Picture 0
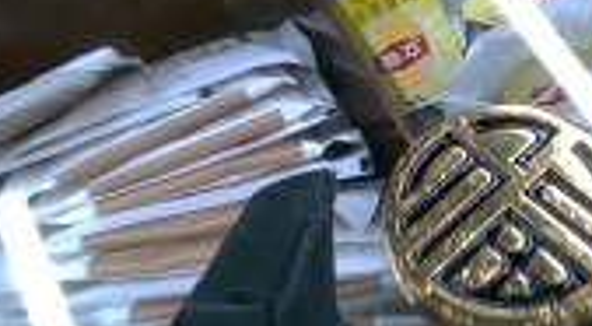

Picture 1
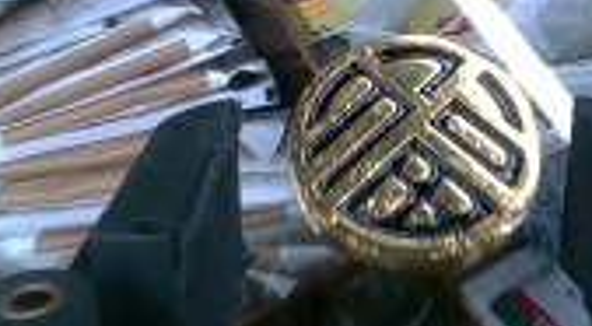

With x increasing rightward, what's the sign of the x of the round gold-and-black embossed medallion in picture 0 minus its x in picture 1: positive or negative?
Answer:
Positive.
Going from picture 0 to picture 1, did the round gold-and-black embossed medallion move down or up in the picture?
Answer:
Up.
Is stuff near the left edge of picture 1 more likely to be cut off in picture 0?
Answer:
No.
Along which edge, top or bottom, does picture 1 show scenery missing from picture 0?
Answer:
Bottom.
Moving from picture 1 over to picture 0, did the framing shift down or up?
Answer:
Up.
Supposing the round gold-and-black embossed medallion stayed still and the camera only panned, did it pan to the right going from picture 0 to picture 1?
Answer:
Yes.
